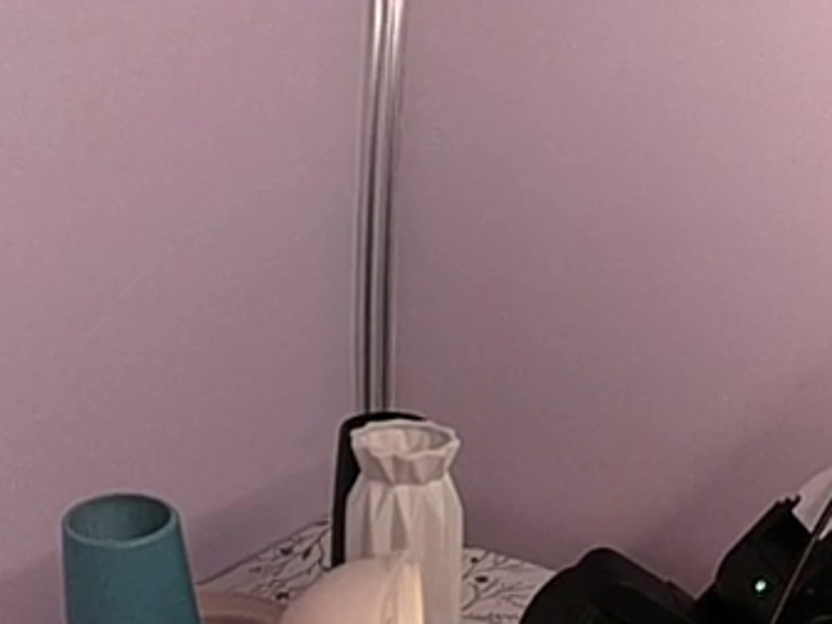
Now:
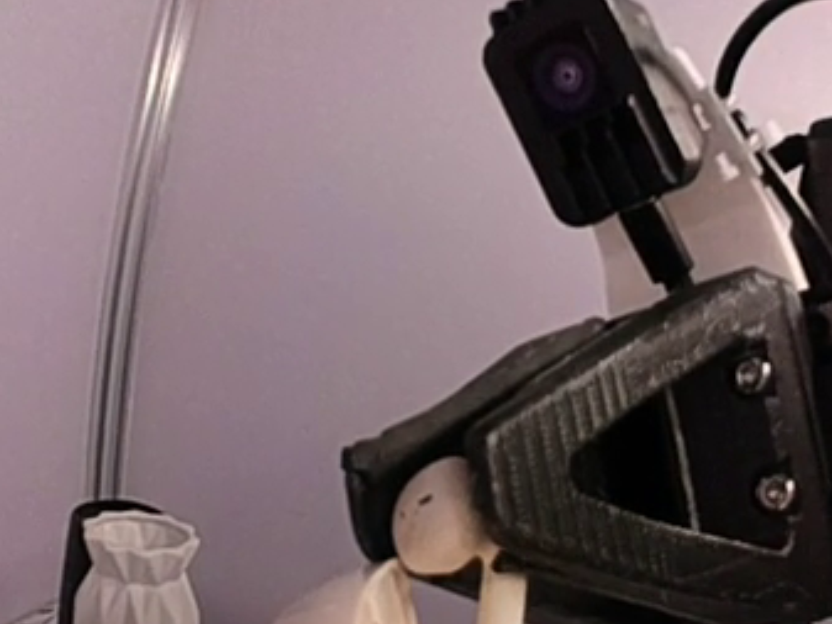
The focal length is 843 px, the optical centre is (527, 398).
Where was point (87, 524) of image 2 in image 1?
[354, 433]
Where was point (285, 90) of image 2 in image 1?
[507, 9]
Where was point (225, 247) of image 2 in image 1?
[470, 164]
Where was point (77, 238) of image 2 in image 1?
[325, 171]
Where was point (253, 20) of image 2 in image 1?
out of view
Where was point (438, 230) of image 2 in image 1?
[673, 129]
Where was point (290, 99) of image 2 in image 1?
[513, 18]
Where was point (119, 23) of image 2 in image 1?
out of view
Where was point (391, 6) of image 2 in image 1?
out of view
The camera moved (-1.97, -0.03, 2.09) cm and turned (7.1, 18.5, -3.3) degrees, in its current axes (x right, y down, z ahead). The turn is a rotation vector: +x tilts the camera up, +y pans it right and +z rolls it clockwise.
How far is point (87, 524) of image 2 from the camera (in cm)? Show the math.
Match in image 1: (354, 433)
Lens distortion: too large to triangulate
Depth ≈ 44.4 cm
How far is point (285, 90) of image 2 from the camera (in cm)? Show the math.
Match in image 1: (507, 9)
Lens distortion: too large to triangulate
Depth ≈ 77.5 cm
